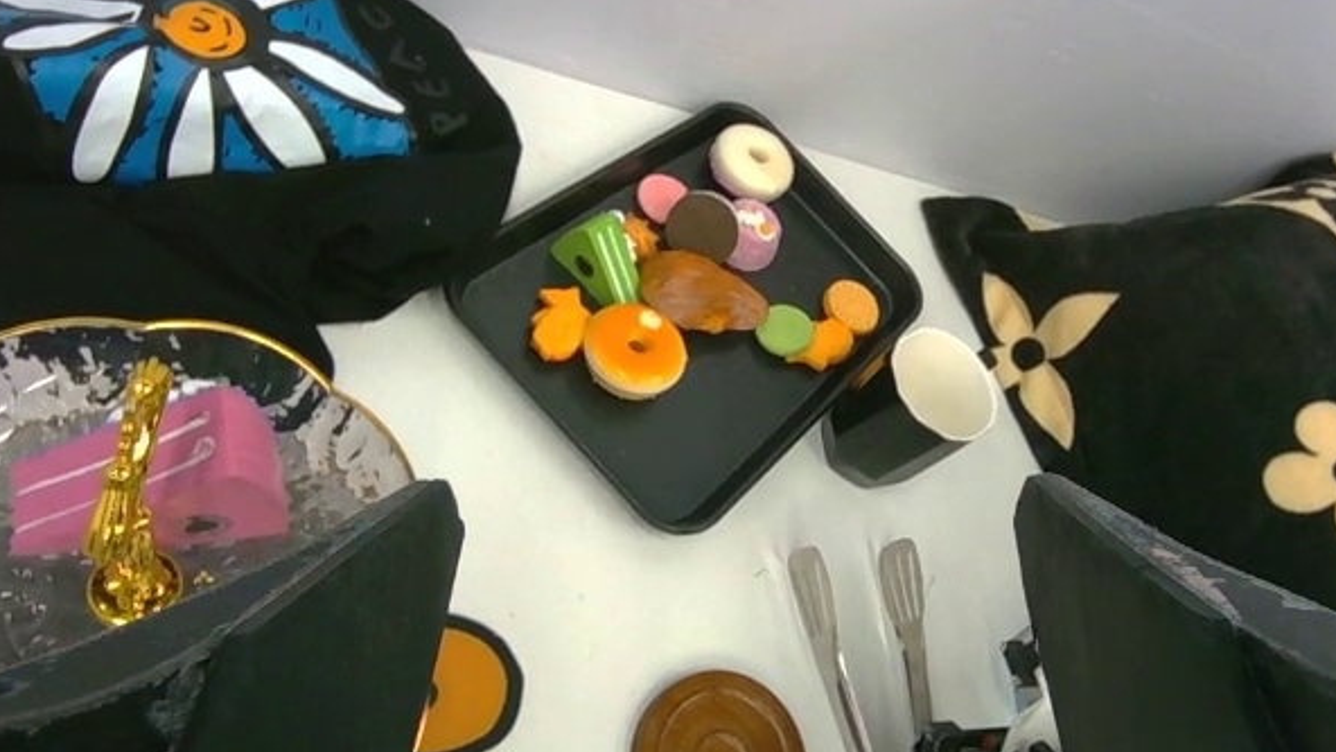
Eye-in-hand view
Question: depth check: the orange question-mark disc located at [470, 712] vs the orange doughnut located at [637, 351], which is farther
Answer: the orange doughnut

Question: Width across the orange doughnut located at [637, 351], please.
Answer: roughly 0.069 metres

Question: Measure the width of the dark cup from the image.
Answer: roughly 0.073 metres

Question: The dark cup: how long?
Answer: roughly 0.127 metres

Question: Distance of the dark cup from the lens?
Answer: roughly 0.623 metres

